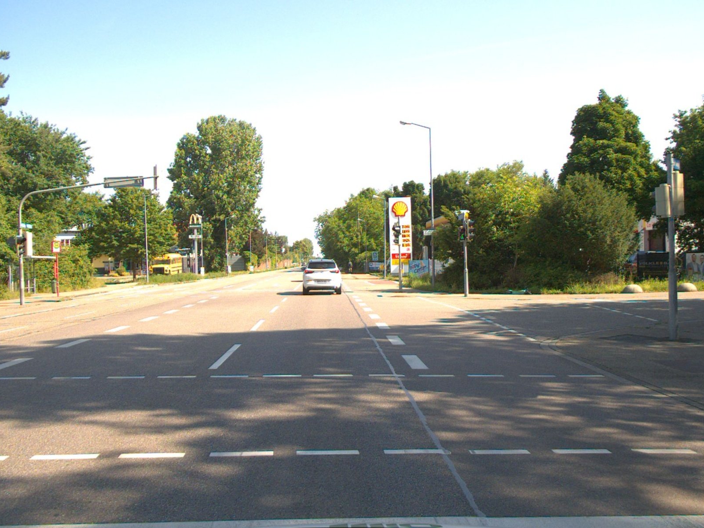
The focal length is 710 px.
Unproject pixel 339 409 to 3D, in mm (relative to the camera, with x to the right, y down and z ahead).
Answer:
(-132, 1481, 7609)

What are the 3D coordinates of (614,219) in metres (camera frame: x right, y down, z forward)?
(11.75, -1.88, 31.83)

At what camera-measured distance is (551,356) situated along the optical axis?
1181 centimetres

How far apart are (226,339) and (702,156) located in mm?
28568

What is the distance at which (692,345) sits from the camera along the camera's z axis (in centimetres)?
1335

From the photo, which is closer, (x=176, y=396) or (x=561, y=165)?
(x=176, y=396)

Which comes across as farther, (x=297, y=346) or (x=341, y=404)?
(x=297, y=346)

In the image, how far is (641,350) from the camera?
1264cm

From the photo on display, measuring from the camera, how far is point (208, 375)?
978 cm

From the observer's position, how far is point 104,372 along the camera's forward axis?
10219 mm

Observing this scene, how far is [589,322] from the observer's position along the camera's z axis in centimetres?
1747

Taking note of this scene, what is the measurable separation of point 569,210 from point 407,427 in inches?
1086

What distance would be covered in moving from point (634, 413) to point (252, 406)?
13.3ft

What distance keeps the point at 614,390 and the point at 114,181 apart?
103ft

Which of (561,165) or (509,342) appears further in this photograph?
(561,165)

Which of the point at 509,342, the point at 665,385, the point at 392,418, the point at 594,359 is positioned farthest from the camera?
the point at 509,342

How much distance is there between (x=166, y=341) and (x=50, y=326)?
6950 mm

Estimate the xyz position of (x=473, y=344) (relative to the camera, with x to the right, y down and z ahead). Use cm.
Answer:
(229, 144, 1341)

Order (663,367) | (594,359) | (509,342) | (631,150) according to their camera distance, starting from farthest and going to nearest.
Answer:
1. (631,150)
2. (509,342)
3. (594,359)
4. (663,367)

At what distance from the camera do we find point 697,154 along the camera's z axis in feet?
114

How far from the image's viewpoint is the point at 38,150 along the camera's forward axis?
2372 inches

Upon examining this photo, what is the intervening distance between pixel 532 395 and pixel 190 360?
557 cm

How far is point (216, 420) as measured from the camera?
7045mm
